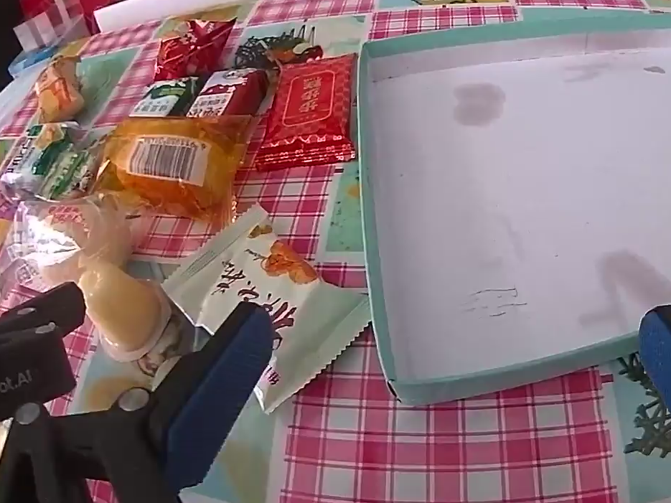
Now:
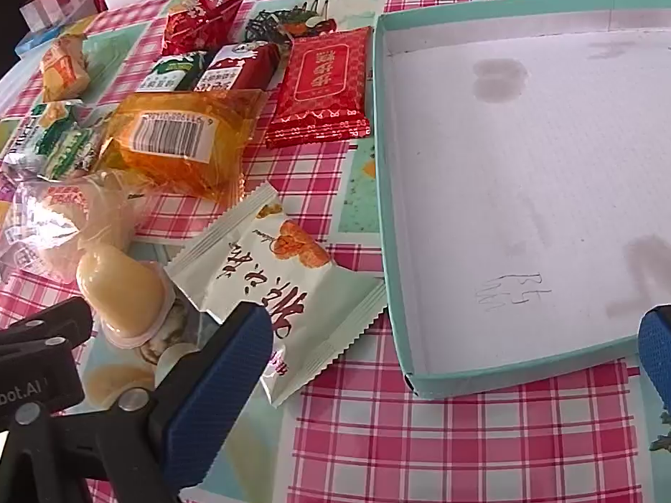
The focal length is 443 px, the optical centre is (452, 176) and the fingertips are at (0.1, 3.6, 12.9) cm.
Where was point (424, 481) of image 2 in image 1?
[408, 482]
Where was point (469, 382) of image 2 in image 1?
[450, 387]
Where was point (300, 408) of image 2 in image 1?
[291, 416]
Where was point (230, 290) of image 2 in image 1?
[224, 305]
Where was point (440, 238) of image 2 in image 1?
[421, 255]
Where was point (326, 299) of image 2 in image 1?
[314, 313]
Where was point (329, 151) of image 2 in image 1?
[316, 174]
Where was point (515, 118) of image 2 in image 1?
[493, 140]
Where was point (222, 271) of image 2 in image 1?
[216, 288]
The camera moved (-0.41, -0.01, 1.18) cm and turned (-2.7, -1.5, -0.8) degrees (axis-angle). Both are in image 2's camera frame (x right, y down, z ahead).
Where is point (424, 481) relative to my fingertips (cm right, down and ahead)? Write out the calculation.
In image 1: (408, 482)
Lens distortion: too large to triangulate
Depth by eye ~ 12.5 cm
Right of the camera ~ -0.9 cm
Down from the camera ~ 10.4 cm
From the fingertips = (right, down, depth) - fingertips = (-0.9, 10.4, 12.5) - (0.1, 3.6, 12.9) = (-1.0, 6.8, -0.4) cm
Is that point where the fingertips would close? no
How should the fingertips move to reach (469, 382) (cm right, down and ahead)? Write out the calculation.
In image 1: (450, 387)
Lens distortion: too large to triangulate
Depth by eye ~ 13.6 cm
Right of the camera ~ 0.6 cm
Down from the camera ~ 6.8 cm
From the fingertips = (right, down, depth) - fingertips = (0.6, 6.8, 13.6) - (0.1, 3.6, 12.9) = (0.5, 3.2, 0.7) cm
Is that point where the fingertips would close? no
